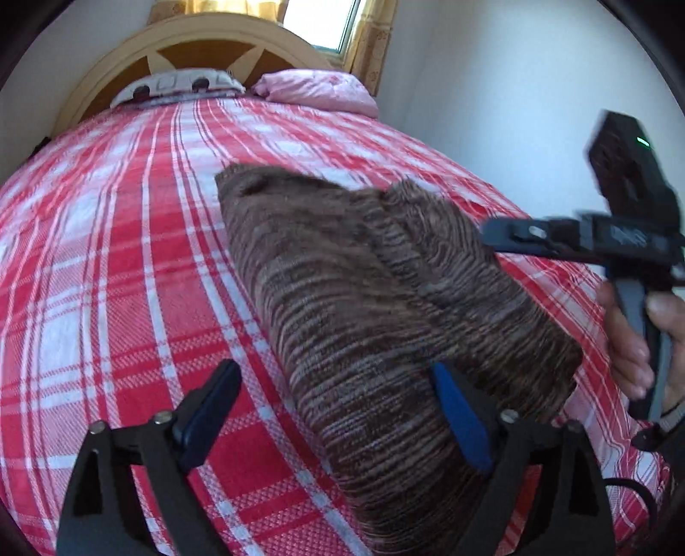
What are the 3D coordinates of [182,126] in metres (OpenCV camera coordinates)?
(-0.370, -0.400, 0.463)

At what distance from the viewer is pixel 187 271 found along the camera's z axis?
16.6 cm

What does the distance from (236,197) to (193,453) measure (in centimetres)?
17.3

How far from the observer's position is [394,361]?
105 millimetres

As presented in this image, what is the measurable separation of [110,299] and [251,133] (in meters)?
0.47

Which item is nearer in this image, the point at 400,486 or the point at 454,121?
the point at 400,486

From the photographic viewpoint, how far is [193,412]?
69 mm

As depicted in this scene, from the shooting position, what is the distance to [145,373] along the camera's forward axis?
0.11 meters

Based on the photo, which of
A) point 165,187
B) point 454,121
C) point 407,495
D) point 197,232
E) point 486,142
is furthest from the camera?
point 454,121

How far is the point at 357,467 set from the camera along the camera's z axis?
83 mm

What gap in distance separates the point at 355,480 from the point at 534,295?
279 mm

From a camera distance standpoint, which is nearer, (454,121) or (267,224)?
(267,224)

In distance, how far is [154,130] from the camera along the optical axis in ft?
1.41

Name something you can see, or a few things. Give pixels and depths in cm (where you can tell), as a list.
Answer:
- red-and-white plaid bedspread [107, 240]
- brown striped knit garment [364, 291]: 13.1 cm

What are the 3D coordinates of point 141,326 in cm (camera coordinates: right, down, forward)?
(-11.8, 2.2, 12.7)

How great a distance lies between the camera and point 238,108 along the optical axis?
679 millimetres

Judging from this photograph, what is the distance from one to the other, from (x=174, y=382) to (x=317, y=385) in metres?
0.08

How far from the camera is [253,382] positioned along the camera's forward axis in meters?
0.13
